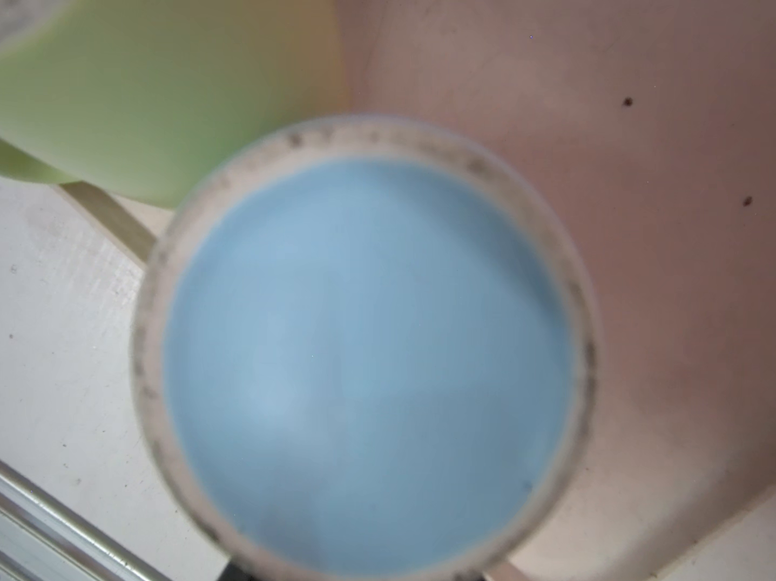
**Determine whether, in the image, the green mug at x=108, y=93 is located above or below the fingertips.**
Above

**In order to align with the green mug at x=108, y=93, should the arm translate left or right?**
Left

